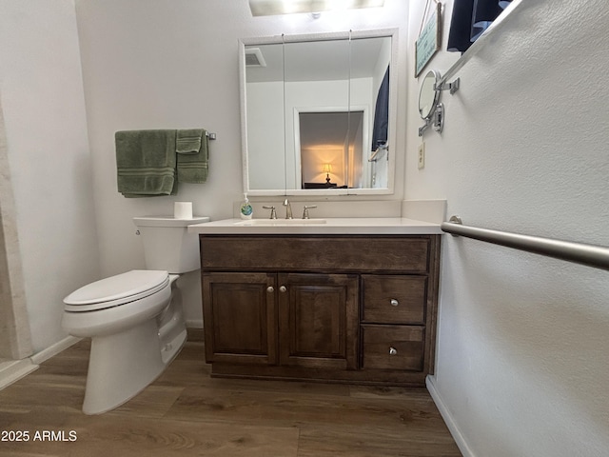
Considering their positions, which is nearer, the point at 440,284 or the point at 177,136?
the point at 440,284

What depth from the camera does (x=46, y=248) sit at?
1458mm

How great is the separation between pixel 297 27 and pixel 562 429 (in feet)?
6.62

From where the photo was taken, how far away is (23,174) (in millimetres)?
1359

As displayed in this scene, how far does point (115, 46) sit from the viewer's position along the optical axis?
63.9 inches

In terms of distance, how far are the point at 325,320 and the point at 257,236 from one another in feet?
1.63

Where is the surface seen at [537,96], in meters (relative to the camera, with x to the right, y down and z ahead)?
(0.54, -0.31, 0.58)

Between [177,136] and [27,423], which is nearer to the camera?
[27,423]

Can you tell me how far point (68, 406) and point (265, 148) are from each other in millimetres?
1622

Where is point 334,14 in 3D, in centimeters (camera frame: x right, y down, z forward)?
(18, -128, 150)

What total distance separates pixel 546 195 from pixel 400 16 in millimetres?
1487

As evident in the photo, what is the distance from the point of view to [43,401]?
114 cm

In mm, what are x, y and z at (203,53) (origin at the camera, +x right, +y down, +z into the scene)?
(-645, -1112, 1592)

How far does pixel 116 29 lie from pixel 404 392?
2.68 meters

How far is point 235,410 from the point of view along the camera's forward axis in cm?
108

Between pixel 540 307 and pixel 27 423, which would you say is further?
pixel 27 423

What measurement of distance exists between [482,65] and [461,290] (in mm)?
747

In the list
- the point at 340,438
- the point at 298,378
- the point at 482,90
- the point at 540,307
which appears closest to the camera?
the point at 540,307

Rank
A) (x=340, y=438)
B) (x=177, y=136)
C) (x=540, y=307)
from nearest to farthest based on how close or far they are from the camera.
(x=540, y=307), (x=340, y=438), (x=177, y=136)

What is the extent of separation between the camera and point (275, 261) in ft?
3.77

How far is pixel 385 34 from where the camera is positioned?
1.47m

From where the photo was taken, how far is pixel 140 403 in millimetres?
1125

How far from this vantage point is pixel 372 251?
1101 mm
